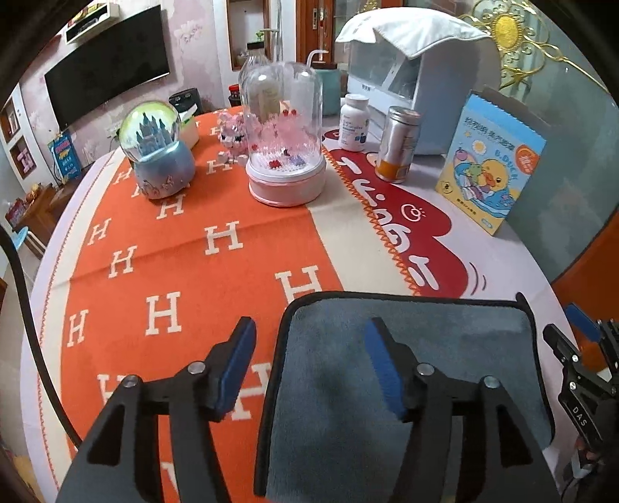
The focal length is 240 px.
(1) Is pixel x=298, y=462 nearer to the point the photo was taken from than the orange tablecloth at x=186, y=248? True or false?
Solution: true
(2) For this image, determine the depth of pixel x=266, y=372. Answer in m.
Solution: Roughly 0.182 m from the viewpoint.
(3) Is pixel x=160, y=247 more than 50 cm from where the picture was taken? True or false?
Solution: false
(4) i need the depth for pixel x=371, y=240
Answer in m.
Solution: Around 0.265 m.
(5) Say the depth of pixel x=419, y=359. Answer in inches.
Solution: The camera is 6.9 in from pixel x=419, y=359.
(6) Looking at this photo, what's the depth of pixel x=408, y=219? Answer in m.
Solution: I'd say 0.290 m.
